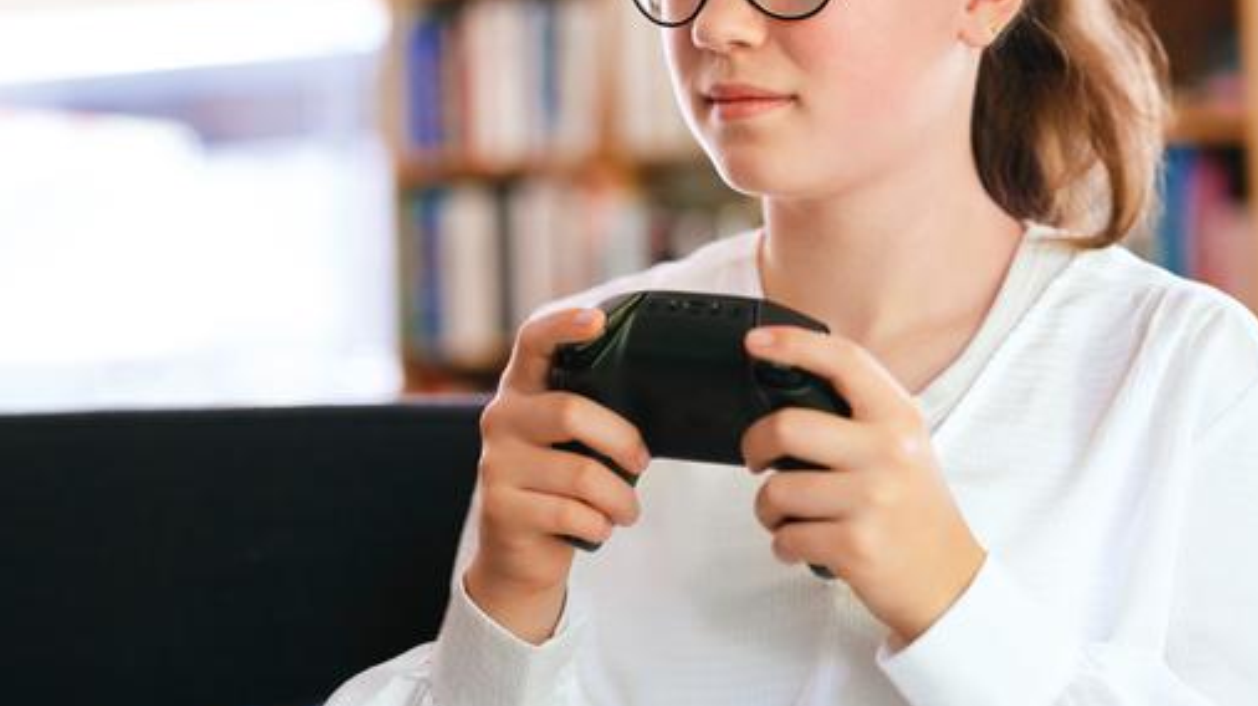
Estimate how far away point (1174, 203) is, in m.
3.139
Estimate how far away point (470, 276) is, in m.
3.529
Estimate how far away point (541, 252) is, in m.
3.496
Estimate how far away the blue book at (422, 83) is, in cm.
354.1
